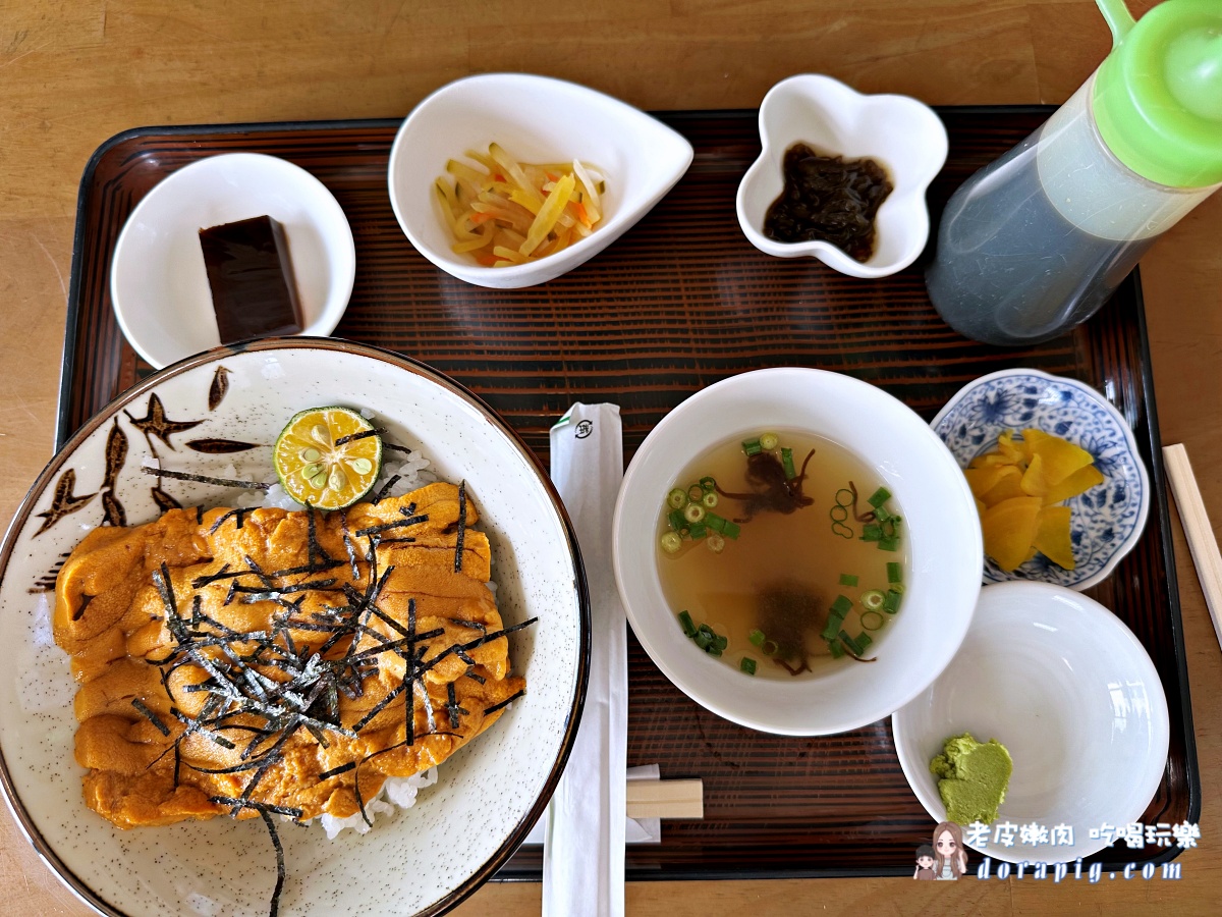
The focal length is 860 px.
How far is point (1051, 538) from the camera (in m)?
0.313
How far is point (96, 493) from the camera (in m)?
0.274
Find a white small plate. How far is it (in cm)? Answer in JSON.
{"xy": [530, 140], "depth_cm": 34.3}
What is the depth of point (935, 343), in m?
0.332
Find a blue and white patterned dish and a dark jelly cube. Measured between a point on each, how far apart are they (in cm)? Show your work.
Blue and white patterned dish: at (1077, 426), depth ~ 31.9 cm
Dark jelly cube: at (251, 279), depth ~ 33.1 cm
Offset across the image ~ 31.7 cm
Depth offset = 33.1 - 31.9 = 1.2 cm
Total distance = sqrt(offset across the image**2 + depth offset**2) = sqrt(31.7**2 + 1.2**2) = 31.7 cm
